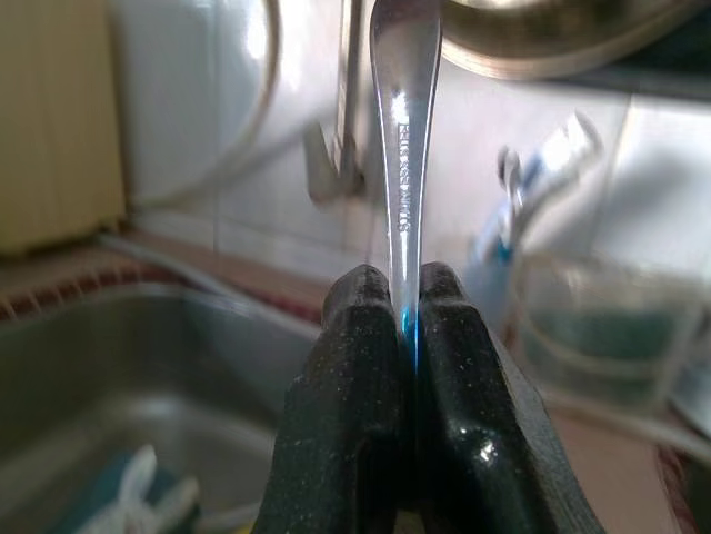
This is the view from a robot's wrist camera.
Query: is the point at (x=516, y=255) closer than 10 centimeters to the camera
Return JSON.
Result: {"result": false}
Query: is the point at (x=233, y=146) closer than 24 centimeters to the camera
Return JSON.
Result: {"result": false}
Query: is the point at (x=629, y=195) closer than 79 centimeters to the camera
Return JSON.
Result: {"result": true}
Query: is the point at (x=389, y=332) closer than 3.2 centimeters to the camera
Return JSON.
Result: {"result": false}
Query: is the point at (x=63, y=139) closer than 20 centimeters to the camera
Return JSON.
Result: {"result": false}
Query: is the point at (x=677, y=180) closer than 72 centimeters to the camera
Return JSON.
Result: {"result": true}
